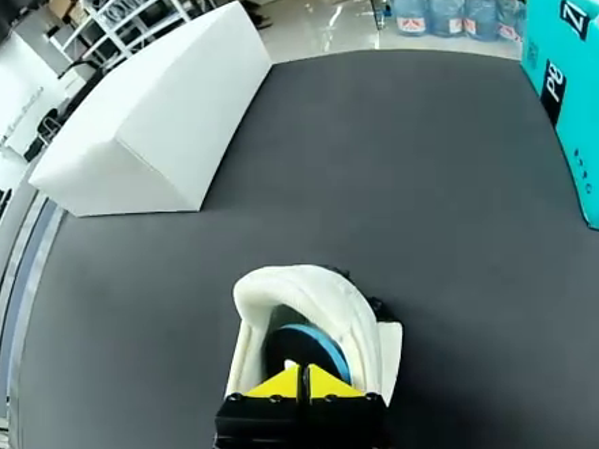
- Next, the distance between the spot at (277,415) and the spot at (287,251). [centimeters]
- That's roughly 18.4 cm.
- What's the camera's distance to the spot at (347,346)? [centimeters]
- I'd estimate 10.1 cm.
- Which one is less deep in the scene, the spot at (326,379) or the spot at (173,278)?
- The spot at (326,379) is nearer.
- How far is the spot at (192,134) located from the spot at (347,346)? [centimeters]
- It comes to 27.6 cm.
